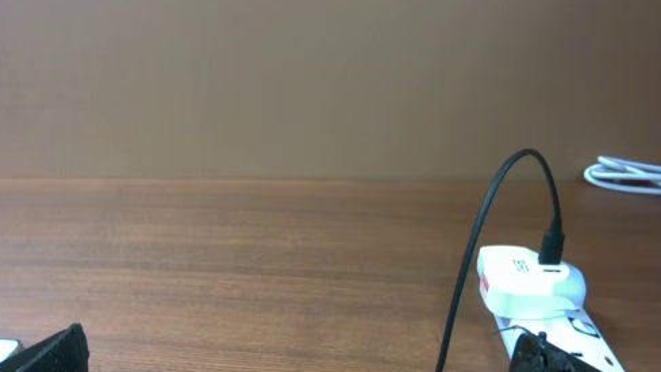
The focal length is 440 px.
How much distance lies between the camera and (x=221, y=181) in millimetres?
640

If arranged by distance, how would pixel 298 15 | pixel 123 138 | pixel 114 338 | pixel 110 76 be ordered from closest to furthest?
pixel 114 338 < pixel 298 15 < pixel 110 76 < pixel 123 138

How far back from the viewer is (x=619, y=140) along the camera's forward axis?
60.7 centimetres

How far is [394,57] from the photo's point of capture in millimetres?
572

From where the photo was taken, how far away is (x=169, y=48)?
0.576 m

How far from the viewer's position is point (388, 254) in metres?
0.468

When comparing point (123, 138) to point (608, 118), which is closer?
point (608, 118)

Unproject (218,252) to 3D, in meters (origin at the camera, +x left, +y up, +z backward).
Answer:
(0.123, -0.072, -0.470)

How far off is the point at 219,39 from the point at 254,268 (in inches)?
12.24

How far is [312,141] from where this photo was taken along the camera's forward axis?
625 mm

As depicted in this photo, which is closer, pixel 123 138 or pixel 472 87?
pixel 472 87

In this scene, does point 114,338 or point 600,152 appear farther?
point 600,152

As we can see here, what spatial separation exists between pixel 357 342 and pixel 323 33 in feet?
1.261

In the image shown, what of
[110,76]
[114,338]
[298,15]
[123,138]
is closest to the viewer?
[114,338]

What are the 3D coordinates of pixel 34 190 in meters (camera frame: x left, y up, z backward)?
(0.444, -0.006, -0.624)

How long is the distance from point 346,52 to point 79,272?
408mm

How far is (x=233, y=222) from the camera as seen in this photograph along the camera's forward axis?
1.736ft

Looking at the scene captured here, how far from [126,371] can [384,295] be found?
0.226 metres

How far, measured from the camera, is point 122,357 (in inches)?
13.13

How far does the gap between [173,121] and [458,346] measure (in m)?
0.477

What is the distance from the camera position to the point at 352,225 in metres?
0.525

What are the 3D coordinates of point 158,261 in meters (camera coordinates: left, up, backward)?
(0.183, -0.080, -0.453)

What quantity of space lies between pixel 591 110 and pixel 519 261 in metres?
0.342
